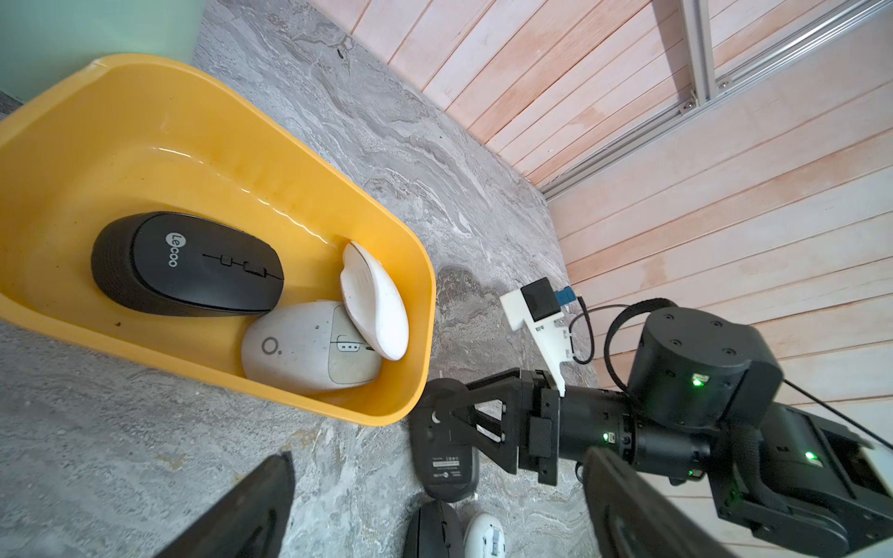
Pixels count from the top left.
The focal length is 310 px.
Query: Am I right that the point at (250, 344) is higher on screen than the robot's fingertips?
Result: yes
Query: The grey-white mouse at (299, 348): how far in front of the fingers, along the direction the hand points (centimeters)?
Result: 10.9 centimeters
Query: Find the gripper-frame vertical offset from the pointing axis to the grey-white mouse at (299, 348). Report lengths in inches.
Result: 1.7 inches down
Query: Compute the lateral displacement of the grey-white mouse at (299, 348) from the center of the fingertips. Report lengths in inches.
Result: 3.7 inches to the left
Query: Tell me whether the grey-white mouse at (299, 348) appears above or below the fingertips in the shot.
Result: above
